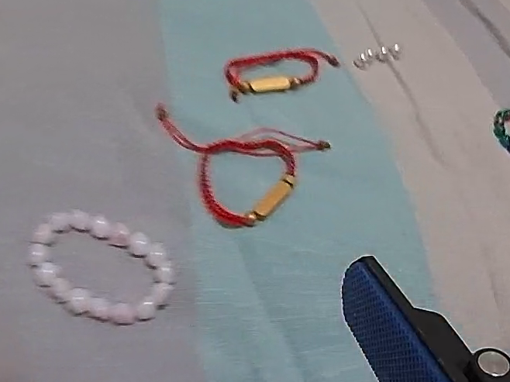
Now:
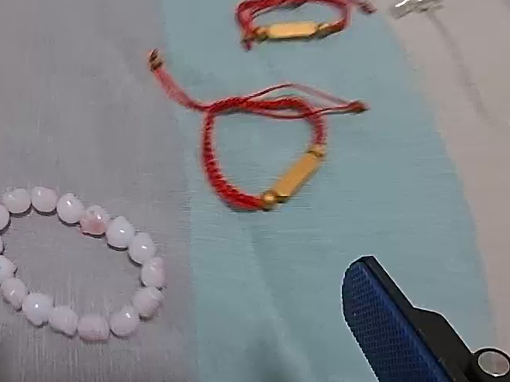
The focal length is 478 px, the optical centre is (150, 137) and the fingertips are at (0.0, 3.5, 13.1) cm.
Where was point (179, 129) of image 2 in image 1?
[182, 166]
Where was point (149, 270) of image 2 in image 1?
[163, 270]
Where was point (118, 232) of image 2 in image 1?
[138, 244]
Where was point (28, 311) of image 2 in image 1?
[72, 303]
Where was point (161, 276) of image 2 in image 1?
[172, 274]
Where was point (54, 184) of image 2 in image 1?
[87, 207]
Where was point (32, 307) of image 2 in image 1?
[76, 299]
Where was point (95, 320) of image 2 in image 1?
[123, 308]
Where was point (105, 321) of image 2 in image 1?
[130, 308]
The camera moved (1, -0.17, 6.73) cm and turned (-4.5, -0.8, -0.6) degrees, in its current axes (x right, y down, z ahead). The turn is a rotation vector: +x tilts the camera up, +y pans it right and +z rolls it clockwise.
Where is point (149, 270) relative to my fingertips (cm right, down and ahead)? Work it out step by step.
In image 1: (163, 270)
Lens distortion: small
Corrected for the turn = (163, 270) rotated by (4.5, 0.8, 0.6) degrees = (168, 231)
Parallax in y = 231 - 270 = -39 px
Pixels from centre = 231 - 137 = 94 px
Depth = (focal length * move down - pixels from centre * move ahead) / parallax = (478 * (-0.17) - 94 * 6.73) / (-39) = (-81.26 - 632.62) / (-39) = -713.88 / (-39) = 18.3 cm
Right of the camera = (x - centre x) * depth / focal length = (149 - 150) * 18.3 / 478 = 0.0 cm
Down from the camera = (y - centre y) * depth / focal length = (270 - 137) * 18.3 / 478 = 5.1 cm
From the fingertips = (right, down, depth) - fingertips = (0.0, 5.1, 18.3) - (0.0, 3.5, 13.1) = (0.0, 1.6, 5.2) cm
Between the fingers? no
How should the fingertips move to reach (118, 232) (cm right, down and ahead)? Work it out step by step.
In image 1: (138, 244)
Lens distortion: small
Corrected for the turn = (138, 244) rotated by (4.5, 0.8, 0.6) degrees = (144, 205)
Parallax in y = 205 - 232 = -27 px
Pixels from centre = 205 - 137 = 68 px
Depth = (focal length * move down - pixels from centre * move ahead) / parallax = (478 * (-0.17) - 68 * 6.73) / (-27) = (-81.26 - 457.64) / (-27) = -538.9 / (-27) = 20.0 cm
Right of the camera = (x - centre x) * depth / focal length = (118 - 150) * 20.0 / 478 = -1.3 cm
Down from the camera = (y - centre y) * depth / focal length = (232 - 137) * 20.0 / 478 = 4.0 cm
From the fingertips = (right, down, depth) - fingertips = (-1.3, 4.0, 20.0) - (0.0, 3.5, 13.1) = (-1.3, 0.5, 6.9) cm
Between the fingers? no
